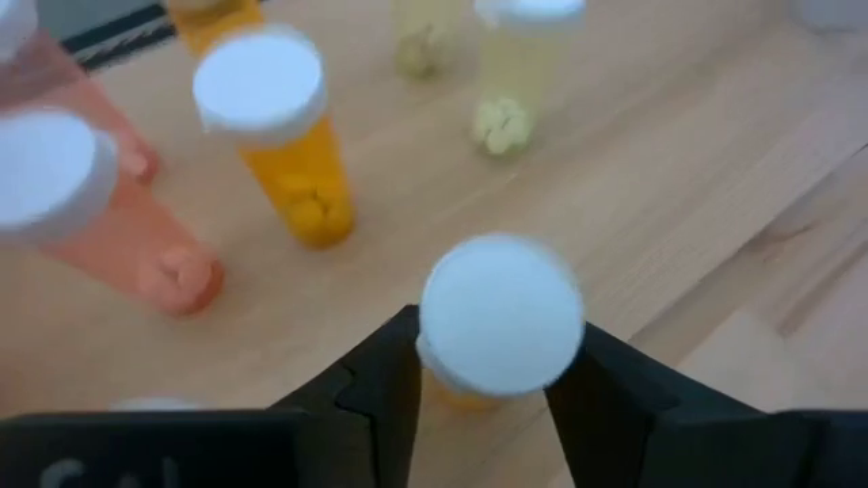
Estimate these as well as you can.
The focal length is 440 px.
EE-frame delta to the small white-capped bottle seen at (529, 26) (mm; count right and down and forward as positive) = 11, -69, 17
the white cap seen at (502, 309) lateral displacement (mm; count right as positive) = 1
camera depth of the white cap seen at (502, 309) (mm) = 76
